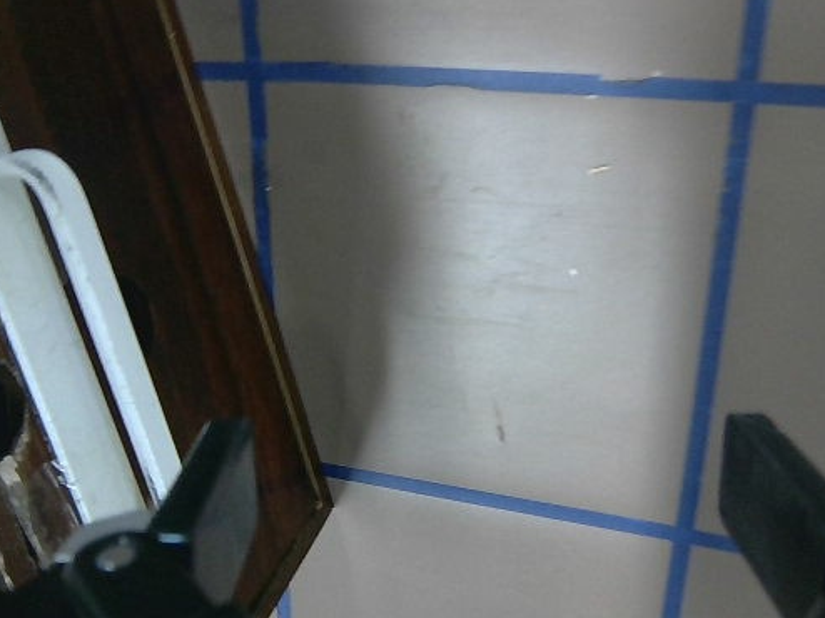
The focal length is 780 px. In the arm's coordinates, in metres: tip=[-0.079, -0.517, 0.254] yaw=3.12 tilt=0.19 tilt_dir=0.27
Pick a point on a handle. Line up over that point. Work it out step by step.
Handle: at (40, 331)
Going straight down, the gripper lands at: (551, 200)
Gap right in the picture ~ -0.168 m
Gap up in the picture ~ -0.019 m
Picture right, in the arm's axes = (cos(yaw), sin(yaw)) = (cos(3.12), sin(3.12)) = (-1.000, 0.022)
Picture up, in the arm's axes = (-sin(yaw), cos(yaw)) = (-0.022, -1.000)
Move = gap right * picture right + gap up * picture up = -0.168 * (-1.000, 0.022) + (-0.019) * (-0.022, -1.000) = (0.168, 0.015) m
Goal = tip + move = (-0.079, -0.517) + (0.168, 0.015) = (0.089, -0.502) m
Distance to move = sqrt(0.168**2 + 0.015**2) = 0.169 m
Lined up before the move (within 0.02 m)? 0.169 >= 0.02, so no
